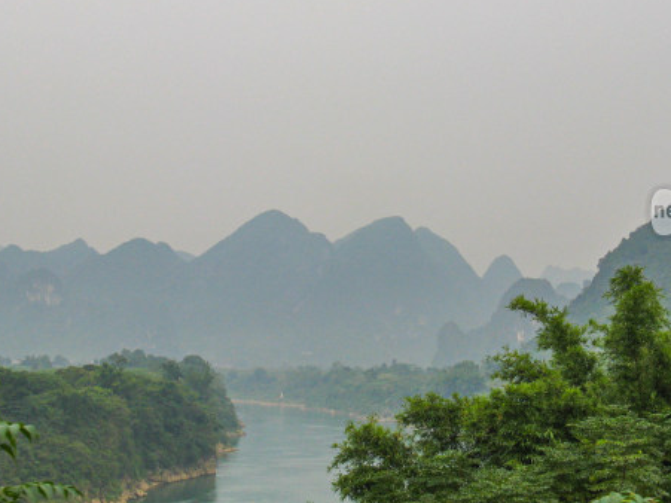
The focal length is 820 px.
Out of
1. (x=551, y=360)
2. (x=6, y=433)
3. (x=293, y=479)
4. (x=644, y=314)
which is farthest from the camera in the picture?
(x=293, y=479)

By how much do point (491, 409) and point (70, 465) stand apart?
89.5 feet

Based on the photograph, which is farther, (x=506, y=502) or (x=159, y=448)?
(x=159, y=448)

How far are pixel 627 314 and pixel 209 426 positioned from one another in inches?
1513

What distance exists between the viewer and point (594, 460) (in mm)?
9175

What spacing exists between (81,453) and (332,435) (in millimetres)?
26942

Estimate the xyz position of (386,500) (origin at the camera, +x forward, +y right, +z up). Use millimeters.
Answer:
(12005, 748, -3615)

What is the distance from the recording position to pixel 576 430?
10.7 m

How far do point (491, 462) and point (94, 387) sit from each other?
112ft

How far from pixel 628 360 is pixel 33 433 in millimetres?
11376

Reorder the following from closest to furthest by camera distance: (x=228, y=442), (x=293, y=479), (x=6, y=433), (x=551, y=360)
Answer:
(x=6, y=433) < (x=551, y=360) < (x=293, y=479) < (x=228, y=442)

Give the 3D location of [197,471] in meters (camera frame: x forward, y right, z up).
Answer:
(44.02, -7.21, -11.52)

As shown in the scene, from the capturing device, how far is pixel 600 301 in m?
67.0

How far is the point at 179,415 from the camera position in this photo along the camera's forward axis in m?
45.6

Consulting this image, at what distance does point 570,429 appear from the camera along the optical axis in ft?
37.5

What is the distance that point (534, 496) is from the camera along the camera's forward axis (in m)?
8.64

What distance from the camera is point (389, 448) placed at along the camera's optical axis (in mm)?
13347

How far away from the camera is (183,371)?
216 ft

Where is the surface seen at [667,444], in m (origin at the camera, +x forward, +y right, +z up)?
(9.55, 3.93, -2.28)

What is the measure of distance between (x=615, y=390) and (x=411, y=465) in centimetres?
338

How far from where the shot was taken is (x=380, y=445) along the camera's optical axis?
13346mm

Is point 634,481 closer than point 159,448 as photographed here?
Yes
